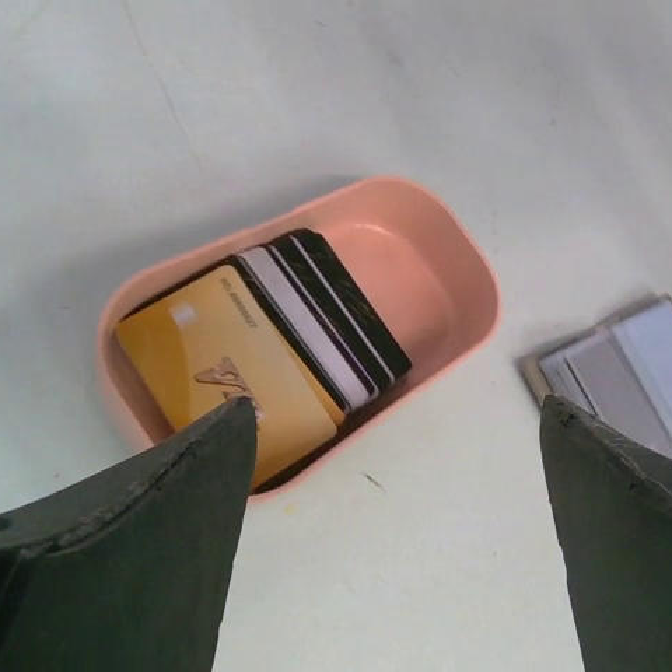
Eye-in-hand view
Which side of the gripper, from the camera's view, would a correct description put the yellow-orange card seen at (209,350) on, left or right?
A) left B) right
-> A
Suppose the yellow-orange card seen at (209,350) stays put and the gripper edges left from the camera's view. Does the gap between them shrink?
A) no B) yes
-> B
